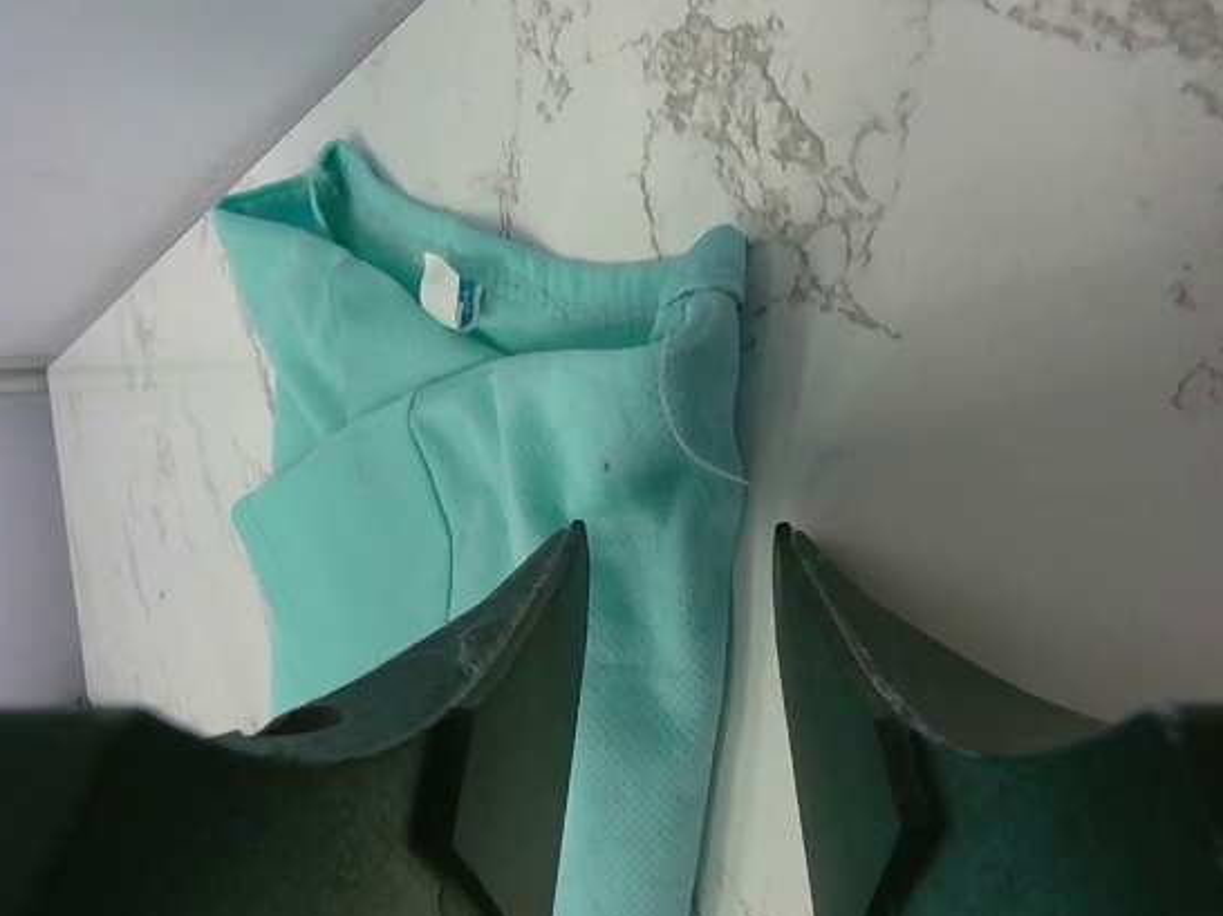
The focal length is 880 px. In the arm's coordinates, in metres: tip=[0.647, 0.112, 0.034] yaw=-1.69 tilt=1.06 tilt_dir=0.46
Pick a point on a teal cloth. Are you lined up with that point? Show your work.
Teal cloth: pixel (437, 449)
Going straight down, the gripper lands at: (715, 545)
Error right in the image: about -0.089 m
Error up in the image: about 0.014 m
Image right, in the arm's axes = (cos(yaw), sin(yaw)) = (cos(-1.69), sin(-1.69)) = (-0.119, -0.993)
Image up, in the arm's axes = (-sin(yaw), cos(yaw)) = (0.993, -0.119)
Move = error right * image right + error up * image up = -0.089 * (-0.119, -0.993) + 0.014 * (0.993, -0.119) = (0.024, 0.087) m
New position = tip + move = (0.647, 0.112) + (0.024, 0.087) = (0.671, 0.199) m
Length of the move = sqrt(0.024^2 + 0.087^2) = 0.090 m
Lined up (within 0.02 m)? 0.090 >= 0.02, so no
